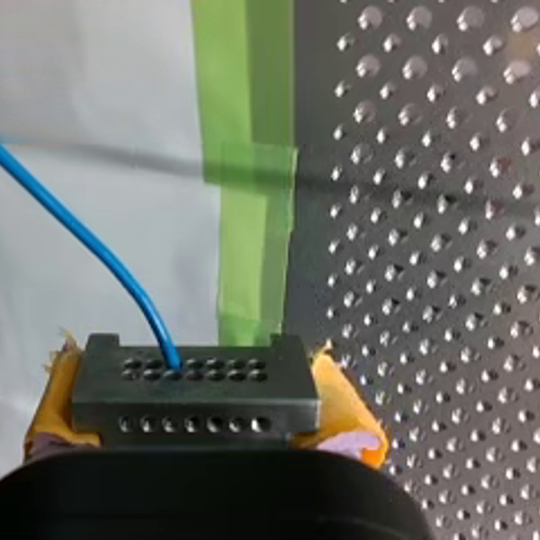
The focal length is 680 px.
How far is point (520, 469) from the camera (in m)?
0.362
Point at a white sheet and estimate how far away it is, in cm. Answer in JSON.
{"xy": [41, 304], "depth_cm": 49.4}
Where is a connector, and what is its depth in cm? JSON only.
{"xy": [194, 381], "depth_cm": 11.8}
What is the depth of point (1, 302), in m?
0.519
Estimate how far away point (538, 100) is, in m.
0.278
